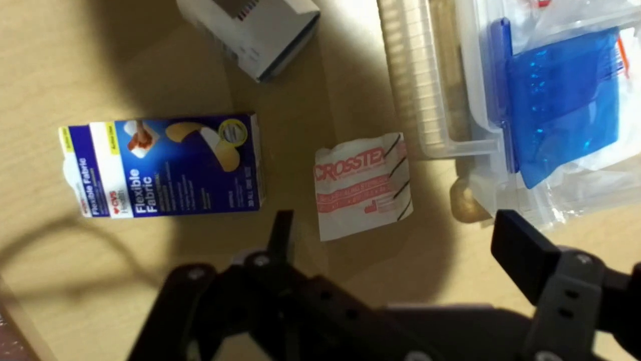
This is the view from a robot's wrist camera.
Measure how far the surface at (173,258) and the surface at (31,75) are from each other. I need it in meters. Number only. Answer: 0.171
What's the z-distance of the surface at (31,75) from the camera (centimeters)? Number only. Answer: 26.9
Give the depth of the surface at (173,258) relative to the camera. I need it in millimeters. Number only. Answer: 310
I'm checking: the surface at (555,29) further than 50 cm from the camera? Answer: nope
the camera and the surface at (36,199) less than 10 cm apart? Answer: nope
